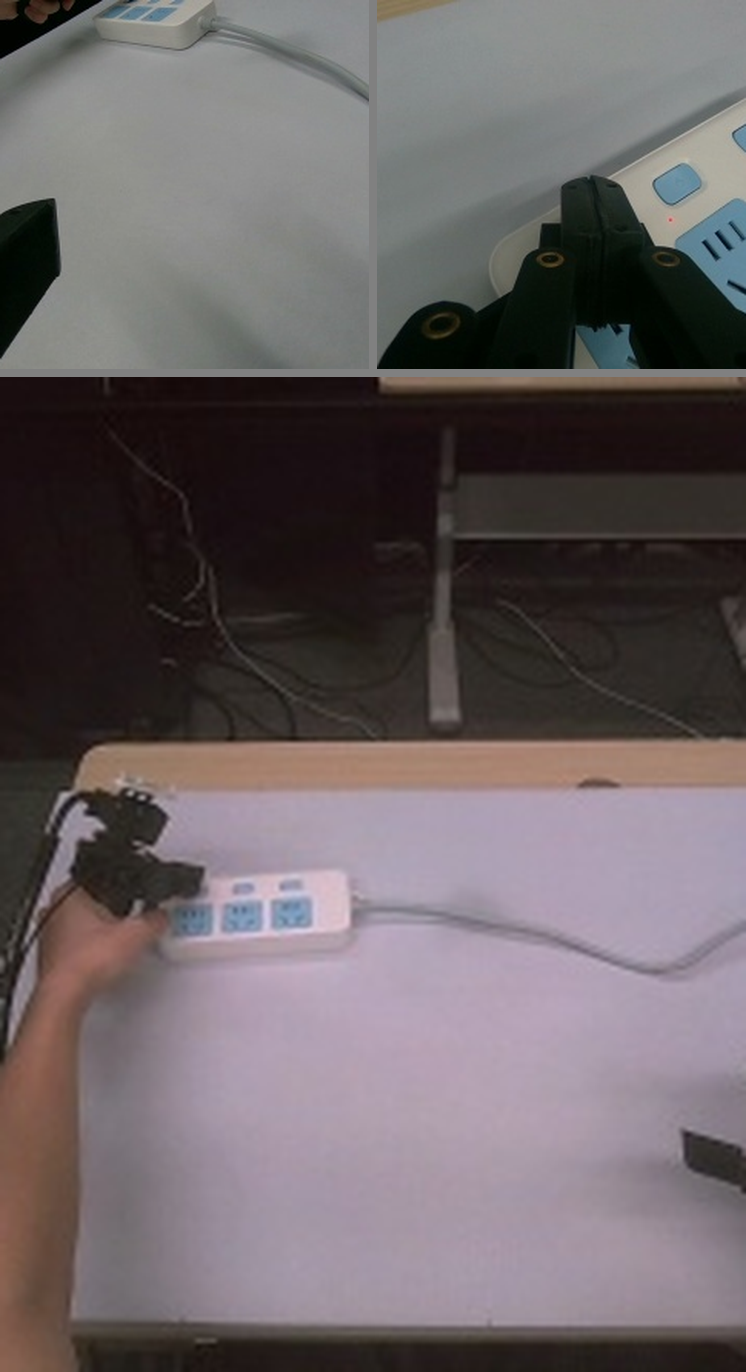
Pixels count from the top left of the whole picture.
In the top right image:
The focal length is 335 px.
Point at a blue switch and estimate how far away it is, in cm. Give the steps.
Pixel: (679, 183)
Opposite edges: (668, 171), (686, 196)
Apparent size = √((686 - 668)² + (196 - 171)²) = 31 px
Physical size ≈ 1.1 cm
Depth = focal length × physical size / apparent size = 335 × 1.1 / 31 = 11.9 cm
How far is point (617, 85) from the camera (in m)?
0.176
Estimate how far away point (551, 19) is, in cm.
19.0
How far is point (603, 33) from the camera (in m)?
0.189
